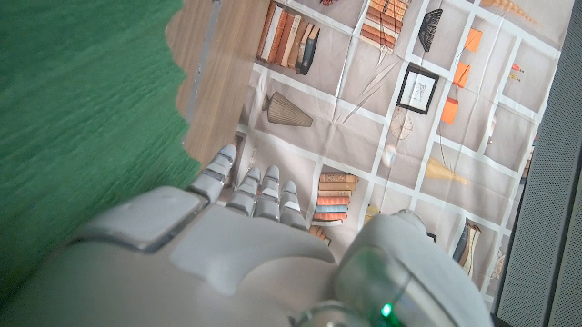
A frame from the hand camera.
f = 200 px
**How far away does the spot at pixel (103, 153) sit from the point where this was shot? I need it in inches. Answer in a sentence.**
Looking through the camera, the spot at pixel (103, 153) is about 5 inches away.

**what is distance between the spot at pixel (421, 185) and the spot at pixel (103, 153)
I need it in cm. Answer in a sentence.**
The distance separating the spot at pixel (421, 185) and the spot at pixel (103, 153) is roughly 66 centimeters.

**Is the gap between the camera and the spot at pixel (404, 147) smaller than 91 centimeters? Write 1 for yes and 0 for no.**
1

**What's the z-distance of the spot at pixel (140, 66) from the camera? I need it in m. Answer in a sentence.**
The spot at pixel (140, 66) appears at a camera distance of 0.14 meters.

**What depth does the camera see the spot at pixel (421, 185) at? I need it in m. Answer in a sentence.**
Relative to the camera, the spot at pixel (421, 185) sits at a depth of 0.57 meters.

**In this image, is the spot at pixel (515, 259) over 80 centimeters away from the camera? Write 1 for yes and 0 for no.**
1

